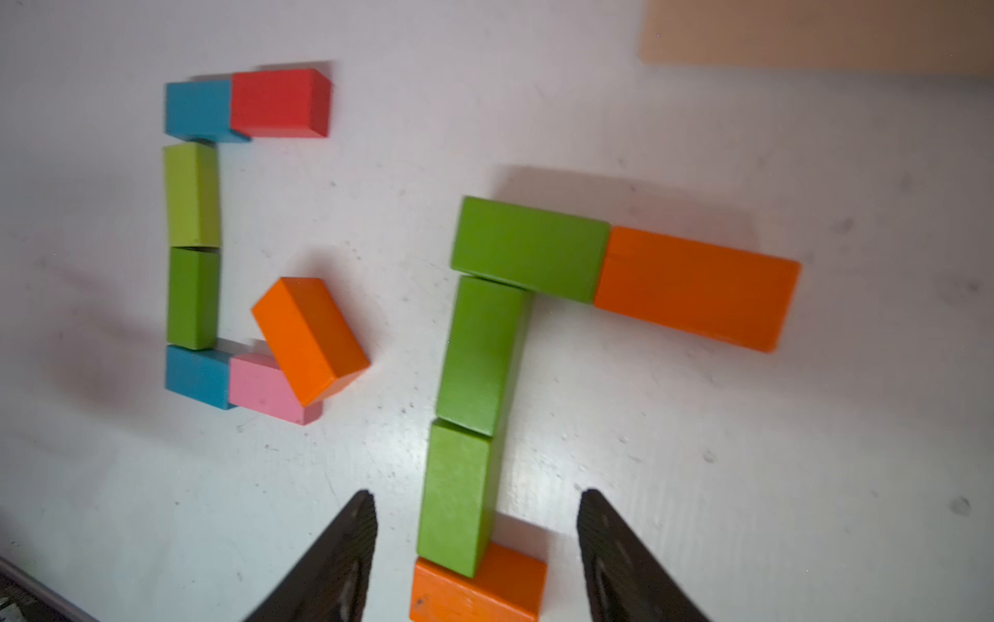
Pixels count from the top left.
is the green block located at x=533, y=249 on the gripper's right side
yep
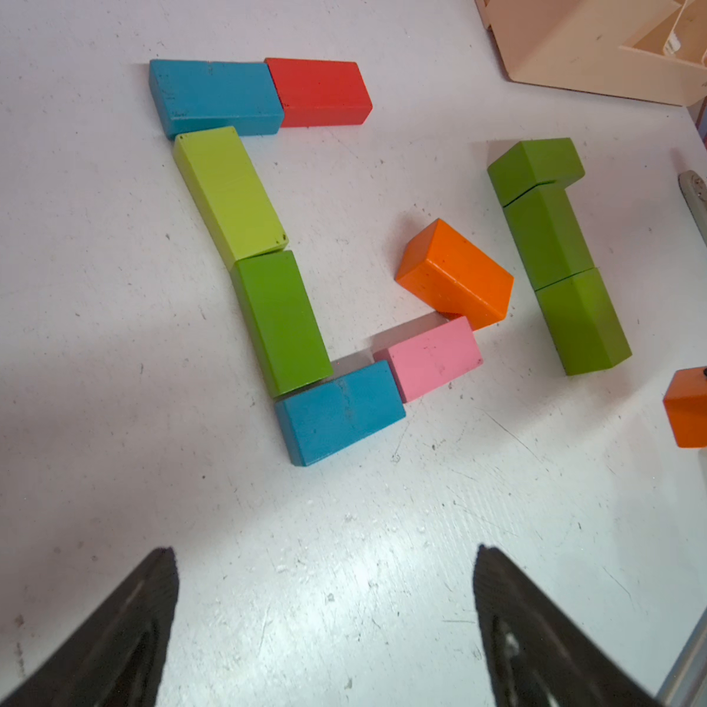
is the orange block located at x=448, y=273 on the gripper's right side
yep
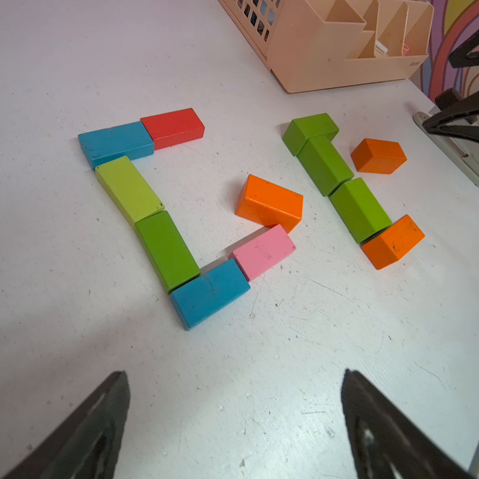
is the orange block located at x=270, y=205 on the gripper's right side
yep
